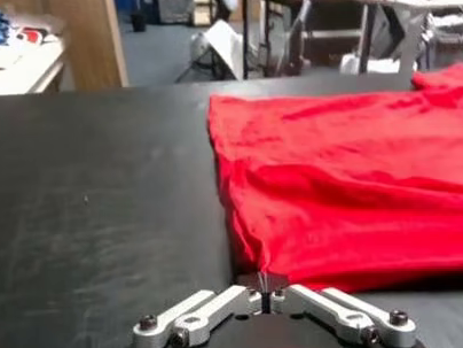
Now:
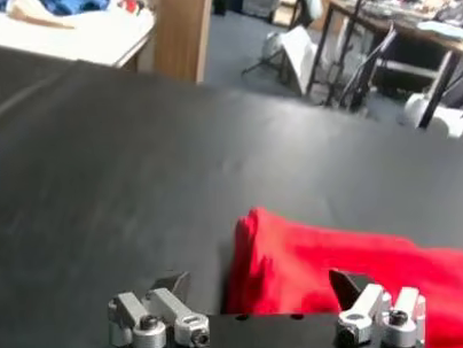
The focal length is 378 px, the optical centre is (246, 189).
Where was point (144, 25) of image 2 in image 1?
[53, 51]
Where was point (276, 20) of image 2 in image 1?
[197, 21]
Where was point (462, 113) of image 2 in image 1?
[392, 60]
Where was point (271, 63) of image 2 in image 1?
[201, 63]
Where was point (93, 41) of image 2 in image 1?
out of view
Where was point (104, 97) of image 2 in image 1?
[16, 124]
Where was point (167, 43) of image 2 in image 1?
[84, 64]
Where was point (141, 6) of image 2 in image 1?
[44, 33]
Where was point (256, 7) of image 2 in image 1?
[174, 14]
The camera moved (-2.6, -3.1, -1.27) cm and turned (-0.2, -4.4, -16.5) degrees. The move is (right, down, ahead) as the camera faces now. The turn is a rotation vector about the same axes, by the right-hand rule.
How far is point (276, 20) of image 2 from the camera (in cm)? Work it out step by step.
Match in image 1: (197, 21)
Lens distortion: small
With the camera's turn undone = (197, 21) rotated by (0.2, 4.4, 16.5) degrees = (276, 17)
Parallax in y = 17 - 20 = -3 px, too small to triangulate
Depth by eye ≈ 553.6 cm
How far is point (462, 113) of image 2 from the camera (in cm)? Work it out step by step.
Match in image 1: (392, 60)
Lens distortion: small
With the camera's turn undone = (392, 60) rotated by (0.2, 4.4, 16.5) degrees = (459, 107)
Parallax in y = 107 - 113 = -6 px, too small to triangulate
Depth by eye ≈ 274.0 cm
